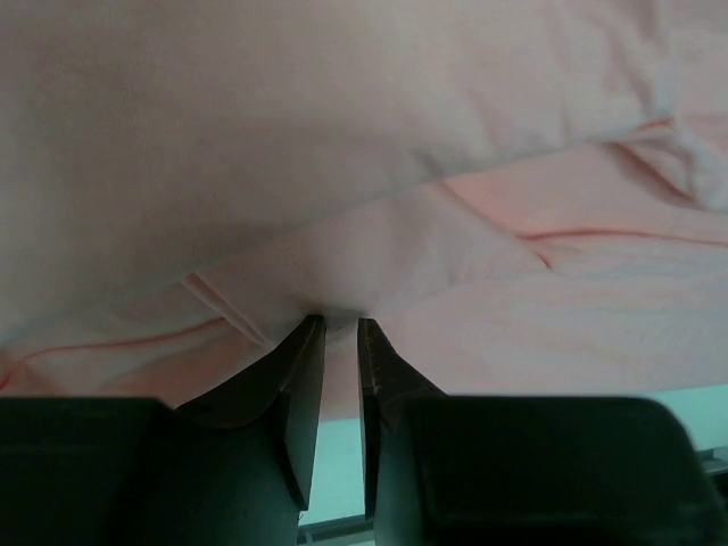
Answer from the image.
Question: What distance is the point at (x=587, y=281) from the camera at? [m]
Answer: ~0.19 m

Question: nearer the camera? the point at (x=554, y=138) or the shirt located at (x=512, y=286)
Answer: The point at (x=554, y=138)

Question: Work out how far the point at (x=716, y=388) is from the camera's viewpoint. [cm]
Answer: ~31 cm

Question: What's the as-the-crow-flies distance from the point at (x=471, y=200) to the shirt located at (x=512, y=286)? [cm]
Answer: ~5 cm

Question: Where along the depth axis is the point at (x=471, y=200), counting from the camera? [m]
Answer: ~0.15 m

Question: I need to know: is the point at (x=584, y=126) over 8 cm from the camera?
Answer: Yes

